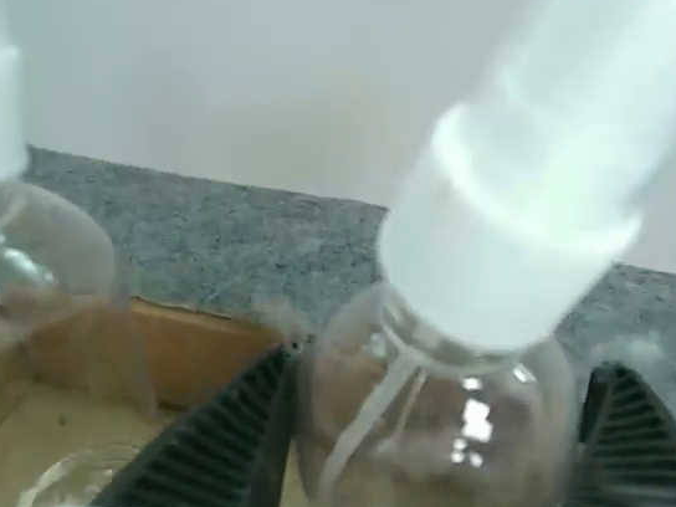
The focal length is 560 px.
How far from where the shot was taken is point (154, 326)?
0.152 m

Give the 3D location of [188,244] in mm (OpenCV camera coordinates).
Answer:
(-61, -4, 232)

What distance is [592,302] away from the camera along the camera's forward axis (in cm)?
22.0

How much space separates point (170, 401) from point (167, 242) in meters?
0.081

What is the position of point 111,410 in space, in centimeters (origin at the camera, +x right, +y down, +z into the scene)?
(-6.7, 4.6, 17.1)

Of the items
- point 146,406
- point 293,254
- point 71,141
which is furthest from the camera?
point 71,141

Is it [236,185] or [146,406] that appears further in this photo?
[236,185]

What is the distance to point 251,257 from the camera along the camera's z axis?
0.227 metres

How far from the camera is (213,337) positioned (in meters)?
0.151

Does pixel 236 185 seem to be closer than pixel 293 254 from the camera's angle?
No

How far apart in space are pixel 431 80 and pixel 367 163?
0.047 meters

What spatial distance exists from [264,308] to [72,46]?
14.3 centimetres

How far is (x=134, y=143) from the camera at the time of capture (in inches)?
10.46

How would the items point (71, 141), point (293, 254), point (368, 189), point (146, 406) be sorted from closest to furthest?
point (146, 406) → point (293, 254) → point (368, 189) → point (71, 141)

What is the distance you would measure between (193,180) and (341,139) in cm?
7.6

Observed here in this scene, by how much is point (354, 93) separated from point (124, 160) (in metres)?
0.120

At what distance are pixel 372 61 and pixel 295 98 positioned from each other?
37 millimetres

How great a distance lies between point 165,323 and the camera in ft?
0.496

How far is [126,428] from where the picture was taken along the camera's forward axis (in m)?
0.166

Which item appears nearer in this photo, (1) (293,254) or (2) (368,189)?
(1) (293,254)

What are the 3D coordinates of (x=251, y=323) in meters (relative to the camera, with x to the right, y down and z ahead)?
(-0.023, 0.019, 0.150)

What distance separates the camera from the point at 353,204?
0.256 m

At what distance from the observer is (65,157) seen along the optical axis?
275 millimetres
